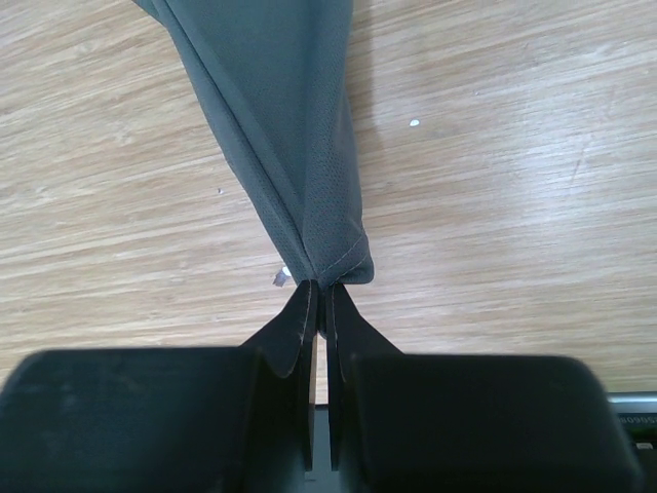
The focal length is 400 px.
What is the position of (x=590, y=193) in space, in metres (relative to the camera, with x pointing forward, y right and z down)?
(0.185, 0.121, -0.024)

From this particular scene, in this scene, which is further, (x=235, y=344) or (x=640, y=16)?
(x=235, y=344)

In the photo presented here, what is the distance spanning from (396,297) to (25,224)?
251mm

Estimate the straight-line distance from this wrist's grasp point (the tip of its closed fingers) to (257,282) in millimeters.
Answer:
101

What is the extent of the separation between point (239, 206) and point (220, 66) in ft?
0.242

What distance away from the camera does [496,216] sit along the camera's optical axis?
19.8 centimetres

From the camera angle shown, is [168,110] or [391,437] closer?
[391,437]

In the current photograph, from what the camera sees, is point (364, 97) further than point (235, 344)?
No

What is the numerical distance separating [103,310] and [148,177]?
10.8 cm

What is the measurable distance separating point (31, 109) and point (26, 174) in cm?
4.2

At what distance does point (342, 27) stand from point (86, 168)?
0.174 metres

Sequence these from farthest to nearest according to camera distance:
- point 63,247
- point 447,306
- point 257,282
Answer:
point 63,247 → point 257,282 → point 447,306

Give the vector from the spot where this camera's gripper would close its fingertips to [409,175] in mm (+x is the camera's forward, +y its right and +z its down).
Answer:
(52, 42, -54)

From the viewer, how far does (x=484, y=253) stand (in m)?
0.205

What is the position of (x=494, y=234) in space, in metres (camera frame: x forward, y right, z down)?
(0.201, 0.082, -0.006)

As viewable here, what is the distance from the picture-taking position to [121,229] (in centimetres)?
25.2

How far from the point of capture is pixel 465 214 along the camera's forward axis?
0.201 metres

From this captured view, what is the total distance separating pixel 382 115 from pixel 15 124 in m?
0.224

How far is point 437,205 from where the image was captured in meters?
0.203

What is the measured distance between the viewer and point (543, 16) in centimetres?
16.8

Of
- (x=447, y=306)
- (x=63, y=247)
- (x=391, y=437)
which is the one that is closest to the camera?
(x=391, y=437)

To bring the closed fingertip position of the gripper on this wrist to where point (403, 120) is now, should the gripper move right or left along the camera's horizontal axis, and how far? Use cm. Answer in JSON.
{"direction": "right", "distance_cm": 3.8}

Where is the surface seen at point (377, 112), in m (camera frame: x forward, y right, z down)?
(0.195, 0.023, -0.065)

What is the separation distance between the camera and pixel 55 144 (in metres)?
0.243

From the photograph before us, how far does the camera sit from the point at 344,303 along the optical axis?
121 millimetres

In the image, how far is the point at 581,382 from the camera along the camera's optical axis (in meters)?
0.033

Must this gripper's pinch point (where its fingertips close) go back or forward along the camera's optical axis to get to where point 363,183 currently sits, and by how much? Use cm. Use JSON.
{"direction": "forward", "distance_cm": 5.8}
